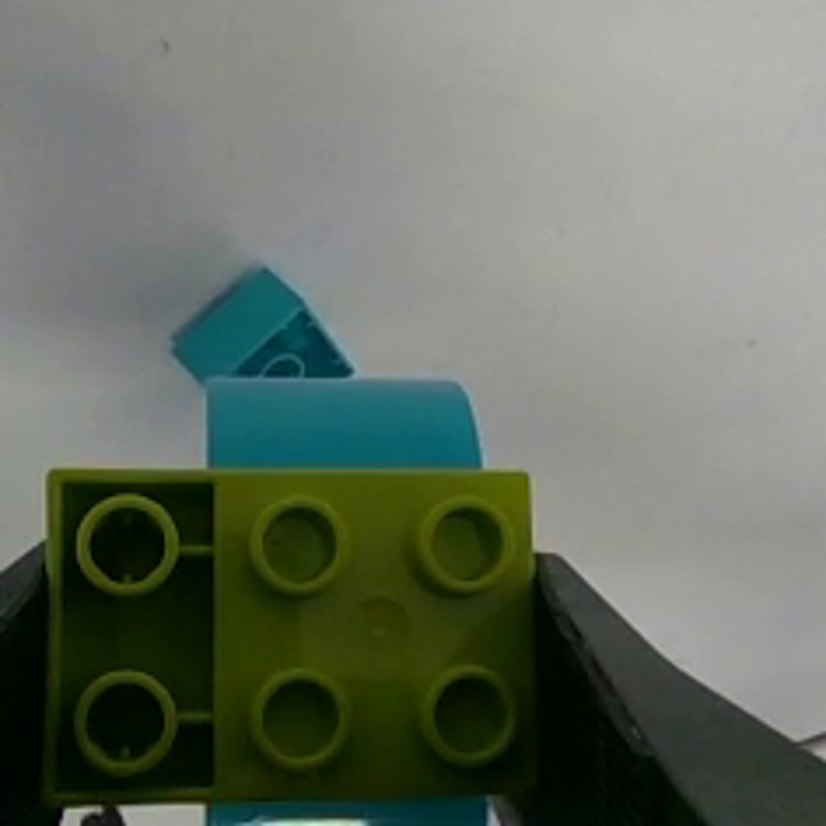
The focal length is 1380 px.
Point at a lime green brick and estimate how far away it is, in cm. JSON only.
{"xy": [264, 635], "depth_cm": 12.9}
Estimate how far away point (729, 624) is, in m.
0.619
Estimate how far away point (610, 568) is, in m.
0.526
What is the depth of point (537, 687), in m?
0.127
